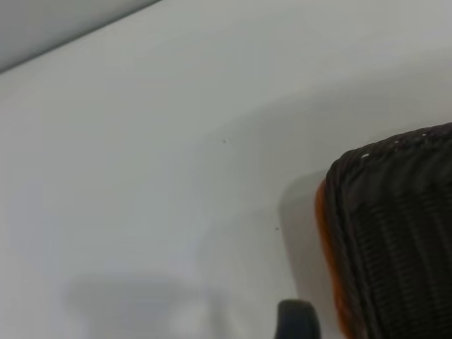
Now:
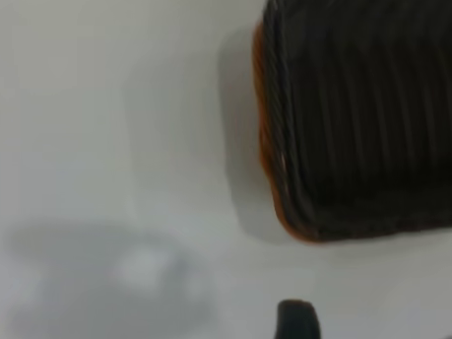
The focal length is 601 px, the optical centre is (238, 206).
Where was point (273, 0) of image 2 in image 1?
[333, 176]
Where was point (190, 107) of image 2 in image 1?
[257, 262]
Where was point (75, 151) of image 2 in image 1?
[155, 322]
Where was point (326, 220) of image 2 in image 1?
out of view
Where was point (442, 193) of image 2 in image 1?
out of view
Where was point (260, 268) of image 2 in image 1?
out of view
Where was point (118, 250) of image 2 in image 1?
out of view
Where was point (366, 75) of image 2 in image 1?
[428, 214]
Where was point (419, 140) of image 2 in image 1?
out of view
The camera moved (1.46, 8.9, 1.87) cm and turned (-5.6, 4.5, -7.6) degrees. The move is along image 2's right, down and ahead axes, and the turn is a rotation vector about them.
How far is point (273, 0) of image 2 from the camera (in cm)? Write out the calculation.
In image 1: (333, 176)
Lens distortion: small
Corrected for the turn = (333, 176) rotated by (5.6, -4.5, 7.6) degrees = (293, 127)
Disparity in y = 127 − 0 = 127 px
Pixels from centre = 127 − 206 = -79 px
Depth = (focal length × move down − pixels from centre × move ahead) ÷ disparity = (601 × 8.9 − (-79) × 1.87) ÷ 127 = (5348.9 − (-147.73)) ÷ 127 = 5496.63 ÷ 127 = 43.3 cm
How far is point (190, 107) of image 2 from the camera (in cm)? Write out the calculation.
In image 1: (257, 262)
Lens distortion: small
Corrected for the turn = (257, 262) rotated by (5.6, -4.5, 7.6) degrees = (206, 202)
Disparity in y = 202 − 107 = 95 px
Pixels from centre = 202 − 206 = -4 px
Depth = (focal length × move down − pixels from centre × move ahead) ÷ disparity = (601 × 8.9 − (-4) × 1.87) ÷ 95 = (5348.9 − (-7.48)) ÷ 95 = 5356.38 ÷ 95 = 56.4 cm
